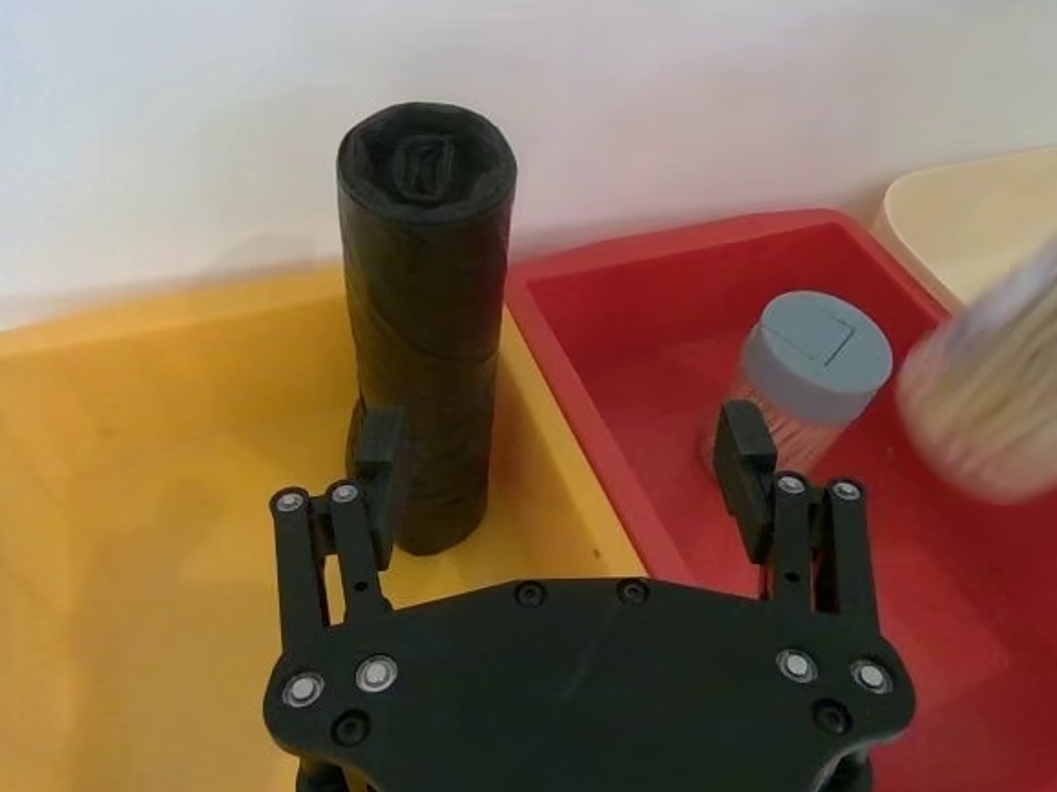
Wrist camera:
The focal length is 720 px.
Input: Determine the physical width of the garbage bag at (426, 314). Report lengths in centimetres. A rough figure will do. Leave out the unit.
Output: 4
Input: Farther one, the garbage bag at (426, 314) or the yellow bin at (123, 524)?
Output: yellow bin
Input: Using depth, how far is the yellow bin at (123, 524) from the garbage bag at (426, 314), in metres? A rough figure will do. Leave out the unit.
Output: 0.17
